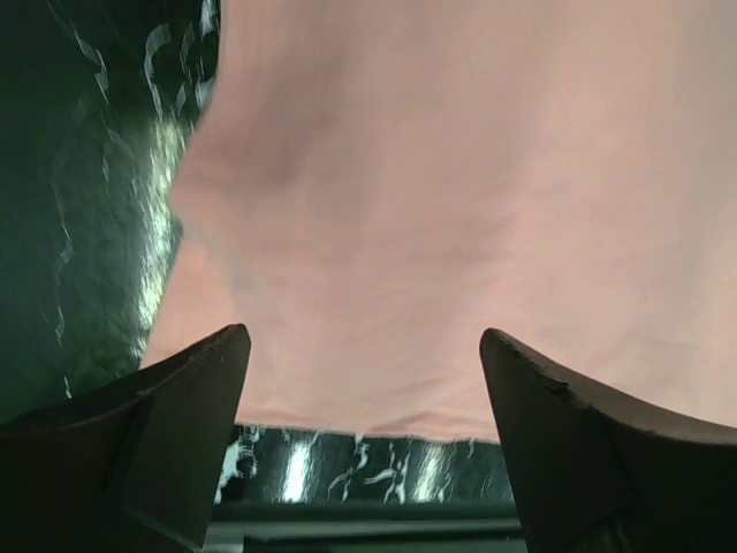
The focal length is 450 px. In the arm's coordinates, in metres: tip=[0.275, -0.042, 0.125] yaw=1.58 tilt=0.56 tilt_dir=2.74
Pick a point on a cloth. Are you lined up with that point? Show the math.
Cloth: at (410, 177)
Where the gripper would land: (315, 241)
Gap right in the picture ≈ 0.056 m
Gap up in the picture ≈ 0.035 m
Picture right, in the arm's axes = (cos(yaw), sin(yaw)) = (cos(1.58), sin(1.58)) = (-0.009, 1.000)
Picture up, in the arm's axes = (-sin(yaw), cos(yaw)) = (-1.000, -0.009)
Move = gap right × picture right + gap up × picture up = 0.056 × (-0.009, 1.000) + 0.035 × (-1.000, -0.009) = (-0.036, 0.056) m
Target = tip + move = (0.275, -0.042) + (-0.036, 0.056) = (0.239, 0.014) m
Length of the move = √((-0.036)² + 0.056²) = 0.067 m
Lined up (within 0.02 m)? 0.067 ≥ 0.02, so no
